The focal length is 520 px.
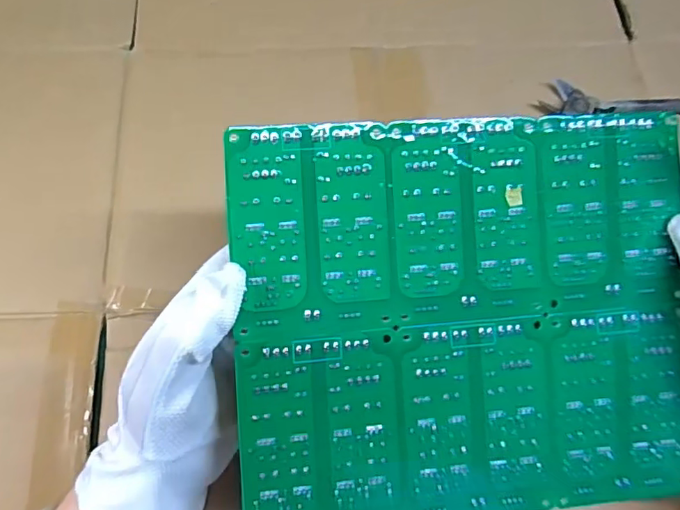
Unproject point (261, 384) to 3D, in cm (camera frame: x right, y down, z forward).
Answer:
(-3.4, 5.3, 22.0)

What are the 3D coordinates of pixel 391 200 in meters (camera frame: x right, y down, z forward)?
(0.020, -0.024, 0.229)

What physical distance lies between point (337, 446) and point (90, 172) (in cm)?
24.9

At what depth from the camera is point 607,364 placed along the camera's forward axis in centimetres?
26.3

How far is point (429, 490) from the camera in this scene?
247 millimetres

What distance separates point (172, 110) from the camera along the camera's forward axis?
0.376m

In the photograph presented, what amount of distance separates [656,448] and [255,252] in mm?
208

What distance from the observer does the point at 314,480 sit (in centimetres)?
23.1

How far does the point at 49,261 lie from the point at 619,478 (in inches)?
13.10

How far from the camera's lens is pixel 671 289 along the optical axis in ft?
0.887

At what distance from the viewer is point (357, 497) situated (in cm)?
23.8

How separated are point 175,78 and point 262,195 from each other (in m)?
0.227

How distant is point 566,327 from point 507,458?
0.064m

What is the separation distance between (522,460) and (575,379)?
0.141 ft

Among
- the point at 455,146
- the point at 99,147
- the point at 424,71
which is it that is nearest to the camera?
the point at 455,146

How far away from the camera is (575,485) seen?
0.267 m

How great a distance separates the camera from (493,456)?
0.833 ft

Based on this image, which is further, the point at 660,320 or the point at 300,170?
the point at 660,320

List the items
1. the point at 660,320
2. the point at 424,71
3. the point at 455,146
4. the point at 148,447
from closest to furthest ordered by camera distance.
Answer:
the point at 148,447 < the point at 455,146 < the point at 660,320 < the point at 424,71

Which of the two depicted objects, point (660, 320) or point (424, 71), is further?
point (424, 71)

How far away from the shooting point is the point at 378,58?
0.404 meters

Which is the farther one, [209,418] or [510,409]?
[510,409]

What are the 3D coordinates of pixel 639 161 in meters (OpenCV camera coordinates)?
(0.133, -0.044, 0.258)
